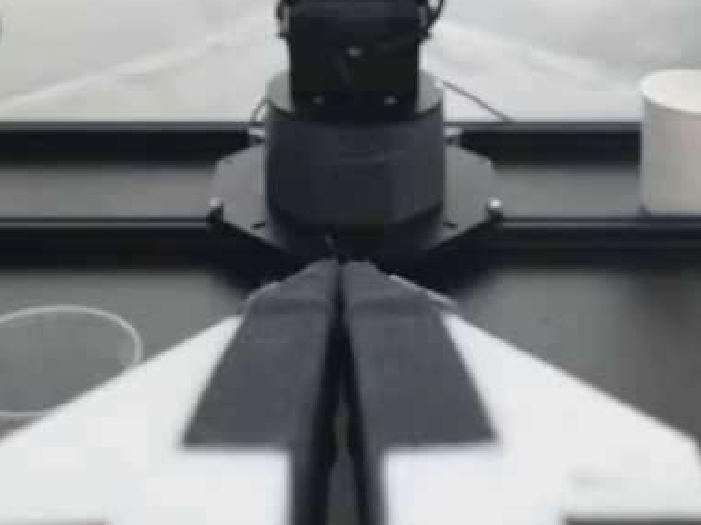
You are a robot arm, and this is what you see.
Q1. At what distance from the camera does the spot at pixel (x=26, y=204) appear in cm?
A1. 82.4

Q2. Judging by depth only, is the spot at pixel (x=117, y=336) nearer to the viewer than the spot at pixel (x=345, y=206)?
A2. yes

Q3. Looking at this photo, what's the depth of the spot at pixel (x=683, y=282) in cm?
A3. 73.8

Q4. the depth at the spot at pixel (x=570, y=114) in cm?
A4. 101.1

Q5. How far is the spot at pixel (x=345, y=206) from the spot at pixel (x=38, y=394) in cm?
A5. 23.4

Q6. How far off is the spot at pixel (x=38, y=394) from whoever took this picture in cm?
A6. 60.4

